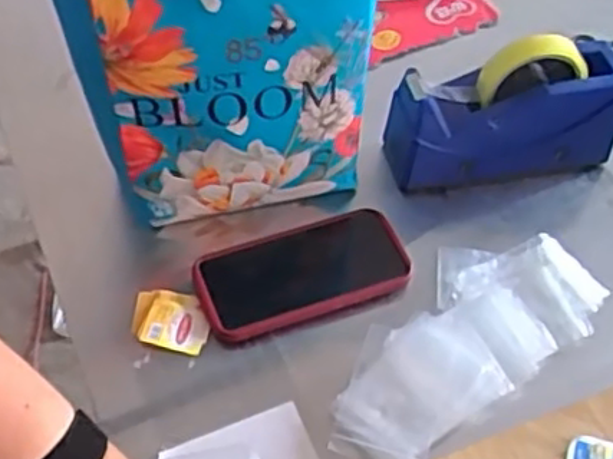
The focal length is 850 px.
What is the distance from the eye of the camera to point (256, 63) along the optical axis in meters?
0.620

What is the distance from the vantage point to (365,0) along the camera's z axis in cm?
61.7

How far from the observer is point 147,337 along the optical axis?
660mm

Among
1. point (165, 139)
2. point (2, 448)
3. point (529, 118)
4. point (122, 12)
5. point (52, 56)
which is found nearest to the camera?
point (2, 448)

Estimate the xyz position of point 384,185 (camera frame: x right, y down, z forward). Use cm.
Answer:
(7.2, -4.1, 78.4)

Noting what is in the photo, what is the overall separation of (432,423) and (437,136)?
0.258 metres

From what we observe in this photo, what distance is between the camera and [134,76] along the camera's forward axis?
0.616 meters

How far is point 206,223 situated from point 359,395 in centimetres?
21.7

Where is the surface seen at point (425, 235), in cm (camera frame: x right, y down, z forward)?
(11.0, 0.6, 77.6)

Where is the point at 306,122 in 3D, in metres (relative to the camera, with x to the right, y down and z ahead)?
(0.000, -0.085, 0.678)

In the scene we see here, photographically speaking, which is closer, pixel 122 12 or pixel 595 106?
pixel 122 12

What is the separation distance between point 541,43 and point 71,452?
20.62 inches

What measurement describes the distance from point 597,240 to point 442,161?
15.5 cm

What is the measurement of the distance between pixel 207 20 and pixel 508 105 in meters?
0.286

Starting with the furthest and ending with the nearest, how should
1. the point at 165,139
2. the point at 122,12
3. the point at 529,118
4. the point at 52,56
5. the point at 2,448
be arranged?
the point at 52,56 > the point at 529,118 > the point at 165,139 > the point at 122,12 > the point at 2,448

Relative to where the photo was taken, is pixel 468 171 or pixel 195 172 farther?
pixel 468 171

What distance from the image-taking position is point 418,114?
71.6 centimetres

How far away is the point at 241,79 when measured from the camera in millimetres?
628

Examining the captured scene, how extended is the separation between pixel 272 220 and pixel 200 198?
80mm

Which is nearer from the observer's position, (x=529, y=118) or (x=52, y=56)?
(x=529, y=118)

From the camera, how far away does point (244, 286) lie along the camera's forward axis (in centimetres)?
84.9

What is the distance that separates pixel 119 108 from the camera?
643 millimetres

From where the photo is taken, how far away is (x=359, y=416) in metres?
0.609
